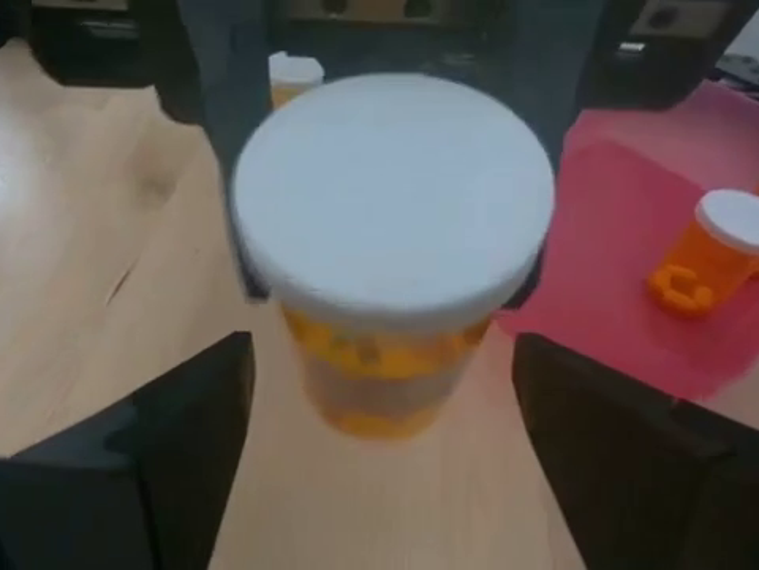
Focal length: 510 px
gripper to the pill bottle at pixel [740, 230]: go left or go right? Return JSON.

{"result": "right"}

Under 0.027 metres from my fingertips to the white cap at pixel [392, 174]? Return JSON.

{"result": false}

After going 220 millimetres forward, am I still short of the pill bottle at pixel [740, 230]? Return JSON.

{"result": false}

